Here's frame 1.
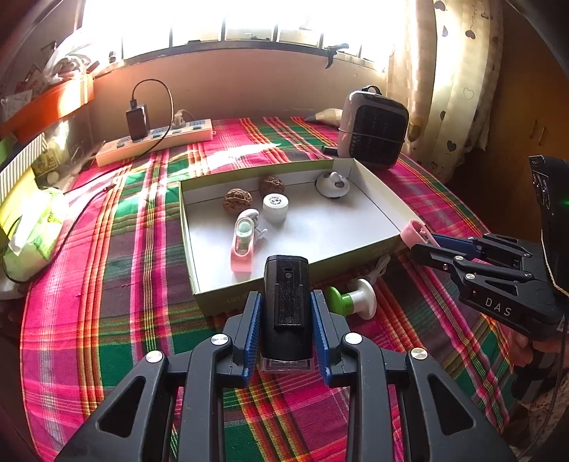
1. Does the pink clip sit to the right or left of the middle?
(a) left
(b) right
(b)
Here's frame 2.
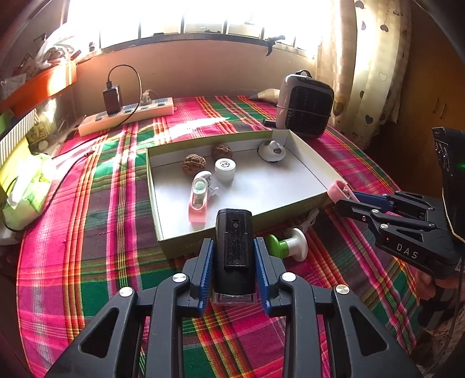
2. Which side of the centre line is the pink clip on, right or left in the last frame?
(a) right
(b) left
(a)
